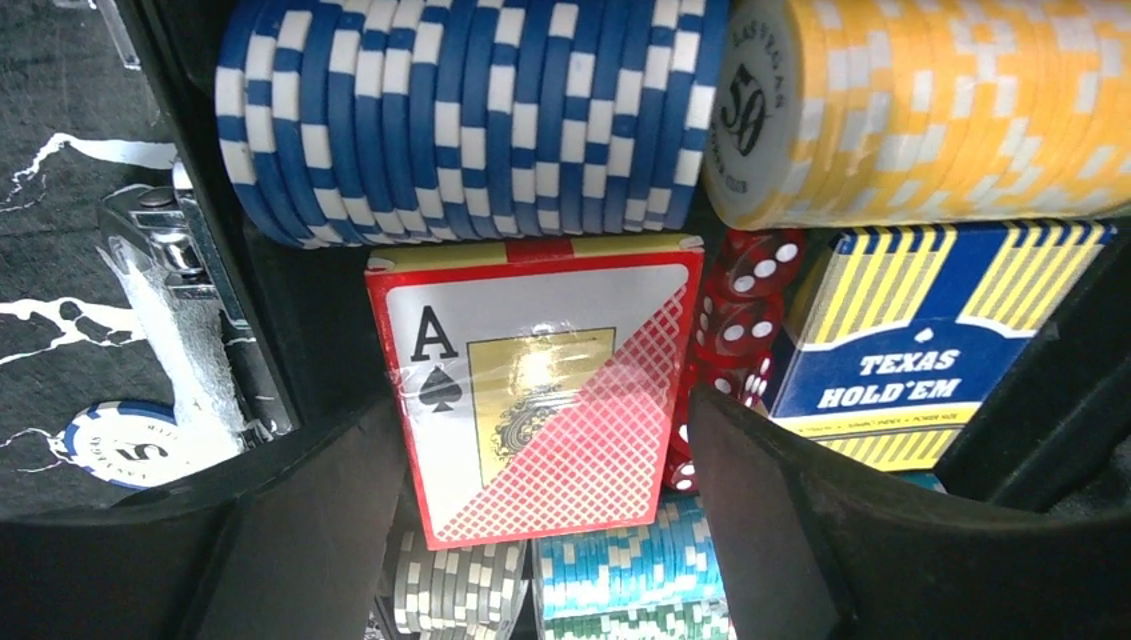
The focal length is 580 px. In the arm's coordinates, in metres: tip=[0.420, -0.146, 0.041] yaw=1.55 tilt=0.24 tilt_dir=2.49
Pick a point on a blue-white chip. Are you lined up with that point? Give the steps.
Blue-white chip: at (658, 87)
Where the gripper would land: (546, 393)
Offset right in the picture ≈ 0.012 m
Offset up in the picture ≈ 0.083 m
Picture right, in the arm's axes = (cos(yaw), sin(yaw)) = (cos(1.55), sin(1.55)) = (0.021, 1.000)
Picture up, in the arm's axes = (-sin(yaw), cos(yaw)) = (-1.000, 0.021)
Move = offset right × picture right + offset up × picture up = 0.012 × (0.021, 1.000) + 0.083 × (-1.000, 0.021) = (-0.083, 0.014) m
Goal = tip + move = (0.420, -0.146) + (-0.083, 0.014) = (0.337, -0.132) m
Distance to move = √((-0.083)² + 0.014²) = 0.084 m
Lined up (within 0.02 m)? 0.084 ≥ 0.02, so no
